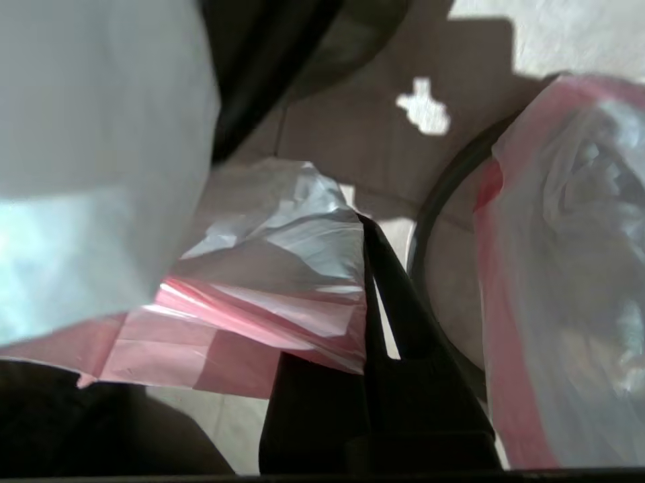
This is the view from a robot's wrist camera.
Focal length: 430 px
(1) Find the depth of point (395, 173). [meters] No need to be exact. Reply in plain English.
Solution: Somewhere near 0.33 metres.
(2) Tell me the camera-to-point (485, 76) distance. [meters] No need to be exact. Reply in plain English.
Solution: Around 0.30 metres.
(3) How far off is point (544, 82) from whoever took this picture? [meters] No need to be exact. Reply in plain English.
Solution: Approximately 0.29 metres.
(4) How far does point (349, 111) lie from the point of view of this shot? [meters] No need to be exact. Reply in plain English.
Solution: Roughly 0.33 metres.
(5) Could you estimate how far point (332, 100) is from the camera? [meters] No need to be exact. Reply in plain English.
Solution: It's 0.33 metres away.
